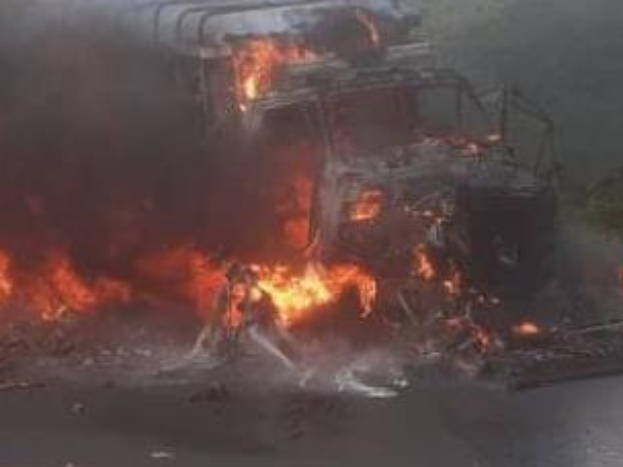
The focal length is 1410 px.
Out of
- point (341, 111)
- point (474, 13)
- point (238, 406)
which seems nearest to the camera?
point (238, 406)

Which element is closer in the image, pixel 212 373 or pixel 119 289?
pixel 212 373

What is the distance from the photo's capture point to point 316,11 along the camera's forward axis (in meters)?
12.6

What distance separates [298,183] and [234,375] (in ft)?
6.20

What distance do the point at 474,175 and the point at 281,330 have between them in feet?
6.36

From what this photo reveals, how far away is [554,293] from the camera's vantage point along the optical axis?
11.0 metres

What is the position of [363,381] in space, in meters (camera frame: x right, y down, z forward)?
(0.37, 1.05, 9.92)

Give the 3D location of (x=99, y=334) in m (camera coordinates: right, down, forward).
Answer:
(-1.81, 0.87, 12.20)

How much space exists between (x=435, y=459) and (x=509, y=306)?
3006mm

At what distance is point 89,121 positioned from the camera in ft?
42.7

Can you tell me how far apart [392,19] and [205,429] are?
5.12m

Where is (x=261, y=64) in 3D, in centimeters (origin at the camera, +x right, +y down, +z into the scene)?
(-43, -146, 1225)

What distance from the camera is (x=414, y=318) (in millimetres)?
10709

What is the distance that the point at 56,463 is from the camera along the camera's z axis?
8601mm

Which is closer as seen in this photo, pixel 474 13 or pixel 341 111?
pixel 341 111

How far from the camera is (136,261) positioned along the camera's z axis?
12.7 metres

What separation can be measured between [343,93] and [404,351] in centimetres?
245

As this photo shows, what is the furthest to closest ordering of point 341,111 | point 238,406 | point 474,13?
point 474,13
point 341,111
point 238,406

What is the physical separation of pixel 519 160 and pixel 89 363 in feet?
12.9

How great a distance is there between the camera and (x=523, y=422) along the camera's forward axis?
8.64m

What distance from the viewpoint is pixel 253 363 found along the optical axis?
10731mm

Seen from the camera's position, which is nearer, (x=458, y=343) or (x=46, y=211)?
(x=458, y=343)

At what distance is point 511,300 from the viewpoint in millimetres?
10789
